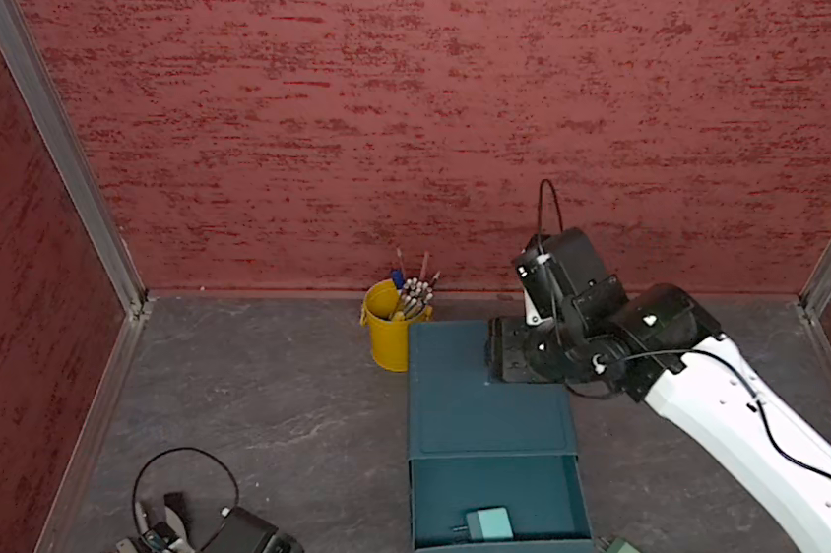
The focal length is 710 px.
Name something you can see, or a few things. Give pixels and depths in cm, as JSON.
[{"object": "pens in bucket", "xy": [417, 293], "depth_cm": 100.4}]
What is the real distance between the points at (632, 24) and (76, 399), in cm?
95.8
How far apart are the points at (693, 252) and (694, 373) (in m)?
0.757
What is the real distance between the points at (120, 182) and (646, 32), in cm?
79.1
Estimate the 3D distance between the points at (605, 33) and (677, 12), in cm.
9.1
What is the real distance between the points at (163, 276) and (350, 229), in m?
0.353
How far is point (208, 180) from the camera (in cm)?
109.0
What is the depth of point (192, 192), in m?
1.112
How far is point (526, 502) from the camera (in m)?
0.808
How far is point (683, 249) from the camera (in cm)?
119.7
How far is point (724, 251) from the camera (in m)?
1.194
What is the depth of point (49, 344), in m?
1.014
